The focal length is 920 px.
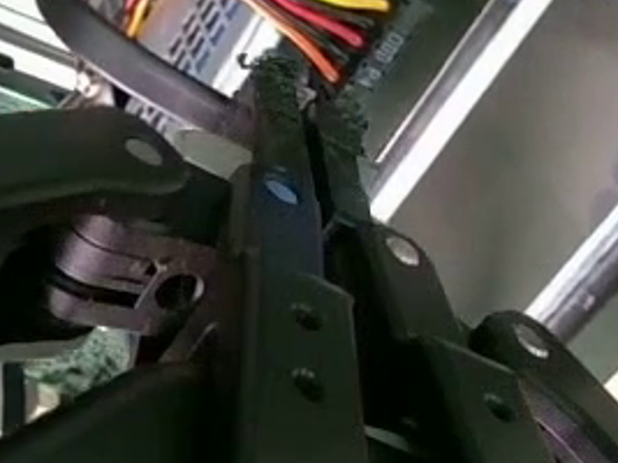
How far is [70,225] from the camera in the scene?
10.4 cm

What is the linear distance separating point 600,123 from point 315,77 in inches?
3.53

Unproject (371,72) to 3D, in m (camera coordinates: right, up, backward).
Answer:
(0.011, 0.027, -0.160)

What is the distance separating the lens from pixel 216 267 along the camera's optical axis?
0.109 metres

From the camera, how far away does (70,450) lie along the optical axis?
0.073 meters

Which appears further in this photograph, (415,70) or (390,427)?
(415,70)

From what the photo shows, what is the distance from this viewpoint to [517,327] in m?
0.125

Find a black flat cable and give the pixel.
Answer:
(68, 10)

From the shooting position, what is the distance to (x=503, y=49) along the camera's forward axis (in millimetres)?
174

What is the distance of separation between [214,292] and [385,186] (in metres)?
0.089

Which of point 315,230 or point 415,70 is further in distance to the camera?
point 415,70

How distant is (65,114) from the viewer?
0.107 meters

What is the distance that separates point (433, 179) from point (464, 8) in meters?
0.112

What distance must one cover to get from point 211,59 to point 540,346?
3.78 inches

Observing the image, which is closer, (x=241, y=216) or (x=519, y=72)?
(x=241, y=216)

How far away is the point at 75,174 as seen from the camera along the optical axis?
0.099 meters

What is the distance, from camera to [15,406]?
1.024 ft

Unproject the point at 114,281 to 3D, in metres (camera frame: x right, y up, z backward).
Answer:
(-0.023, -0.006, -0.109)
